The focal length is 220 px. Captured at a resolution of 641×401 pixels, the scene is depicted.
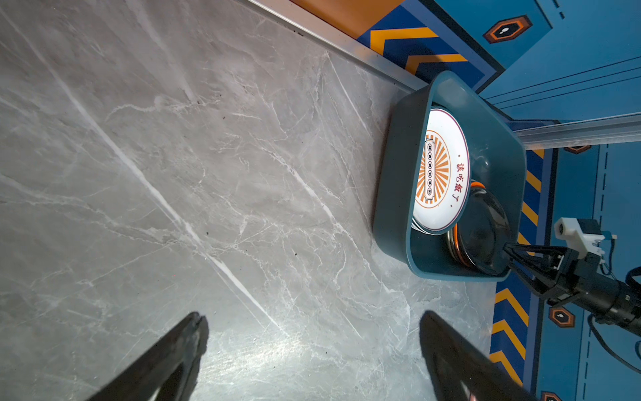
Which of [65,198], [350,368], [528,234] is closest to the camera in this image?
[65,198]

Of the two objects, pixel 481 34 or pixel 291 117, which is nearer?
pixel 291 117

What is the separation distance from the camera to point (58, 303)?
0.535 ft

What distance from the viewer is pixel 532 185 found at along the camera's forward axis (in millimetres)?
605

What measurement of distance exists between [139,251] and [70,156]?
8.0cm

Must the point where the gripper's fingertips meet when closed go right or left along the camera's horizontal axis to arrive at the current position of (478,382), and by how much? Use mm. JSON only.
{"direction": "right", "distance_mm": 49}

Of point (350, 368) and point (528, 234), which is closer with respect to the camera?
point (350, 368)

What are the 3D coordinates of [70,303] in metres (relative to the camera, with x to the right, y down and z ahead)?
(-0.179, 0.074, 0.166)

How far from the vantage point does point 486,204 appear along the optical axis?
0.428 m

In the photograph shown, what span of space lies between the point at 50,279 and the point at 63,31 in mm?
164

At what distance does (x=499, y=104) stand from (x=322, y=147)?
0.453 meters

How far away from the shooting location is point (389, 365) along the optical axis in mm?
368

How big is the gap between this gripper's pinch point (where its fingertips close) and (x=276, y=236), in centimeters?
16.1

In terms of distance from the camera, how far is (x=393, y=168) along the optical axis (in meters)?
0.296

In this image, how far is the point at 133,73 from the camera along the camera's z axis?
0.585 ft

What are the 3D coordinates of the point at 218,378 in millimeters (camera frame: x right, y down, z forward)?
(-94, 171, 226)

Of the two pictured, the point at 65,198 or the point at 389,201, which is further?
the point at 389,201

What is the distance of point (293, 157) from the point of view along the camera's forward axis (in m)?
0.257

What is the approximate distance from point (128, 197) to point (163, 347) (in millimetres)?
156

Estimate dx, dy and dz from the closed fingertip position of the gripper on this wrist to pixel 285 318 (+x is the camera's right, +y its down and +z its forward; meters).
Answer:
(-0.031, 0.082, 0.168)

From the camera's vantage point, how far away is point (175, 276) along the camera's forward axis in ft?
0.662

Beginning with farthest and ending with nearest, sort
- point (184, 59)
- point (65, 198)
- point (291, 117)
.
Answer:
1. point (291, 117)
2. point (184, 59)
3. point (65, 198)

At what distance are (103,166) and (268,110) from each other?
0.146 metres

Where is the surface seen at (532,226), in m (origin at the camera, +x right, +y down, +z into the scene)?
(0.589, 0.075, 0.599)

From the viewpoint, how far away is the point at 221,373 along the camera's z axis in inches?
8.94

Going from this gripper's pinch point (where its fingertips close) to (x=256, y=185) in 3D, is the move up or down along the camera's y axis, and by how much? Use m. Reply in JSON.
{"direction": "up", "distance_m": 0.062}

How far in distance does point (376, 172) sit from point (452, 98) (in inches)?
5.96
